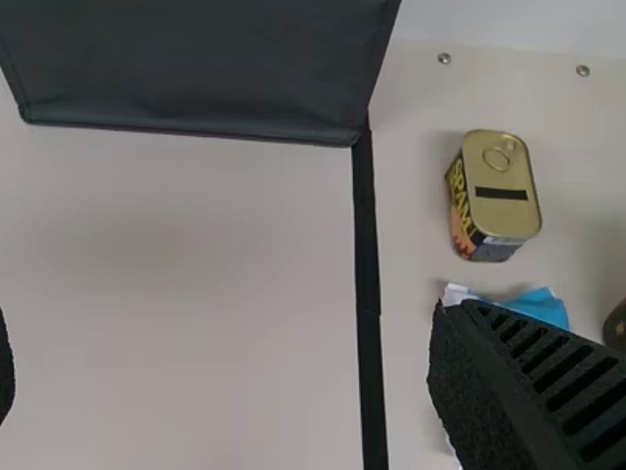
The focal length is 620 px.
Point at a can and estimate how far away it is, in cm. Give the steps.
Pixel: (490, 178)
Edge pixels: (486, 130), (500, 261)
Apparent size = √((500 - 486)² + (261 - 130)²) = 132 px
Actual size ≈ 11.0 cm
Depth = focal length × actual size / apparent size = 620 × 11.0 / 132 = 51.7 cm
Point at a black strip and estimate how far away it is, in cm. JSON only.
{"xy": [362, 156], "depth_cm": 53.6}
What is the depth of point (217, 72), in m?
0.471
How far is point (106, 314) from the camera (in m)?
0.459
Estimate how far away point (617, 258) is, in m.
0.512
